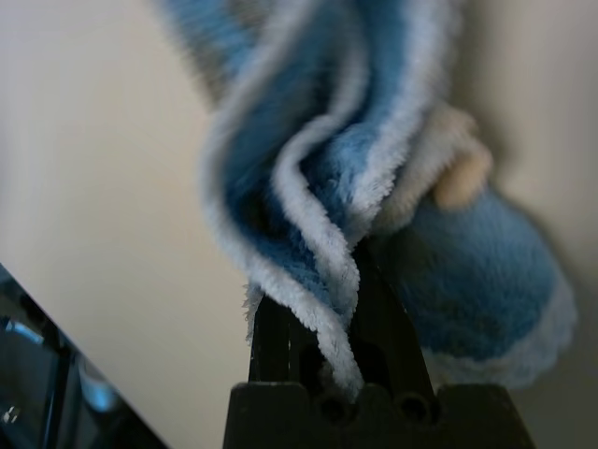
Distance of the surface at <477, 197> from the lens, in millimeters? 120
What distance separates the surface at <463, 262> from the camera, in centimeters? 12
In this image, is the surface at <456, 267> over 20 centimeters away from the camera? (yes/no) No.
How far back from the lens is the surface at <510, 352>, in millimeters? 125
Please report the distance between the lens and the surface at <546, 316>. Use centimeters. 12
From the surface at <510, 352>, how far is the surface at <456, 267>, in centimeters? 3
